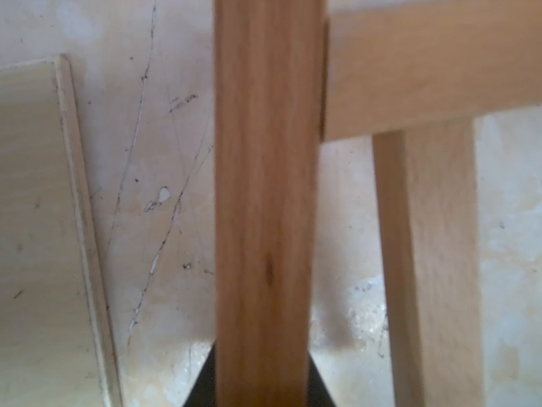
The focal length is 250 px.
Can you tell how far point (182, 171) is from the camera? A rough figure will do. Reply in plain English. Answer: Approximately 123 millimeters.
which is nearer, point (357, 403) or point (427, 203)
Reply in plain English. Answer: Point (427, 203) is in front.
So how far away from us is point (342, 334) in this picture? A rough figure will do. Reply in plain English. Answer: The camera is 129 millimeters from point (342, 334).
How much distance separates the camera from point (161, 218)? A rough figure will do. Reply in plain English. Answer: That's 122 millimeters.
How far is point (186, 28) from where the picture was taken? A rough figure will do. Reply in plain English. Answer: Approximately 122 millimeters.
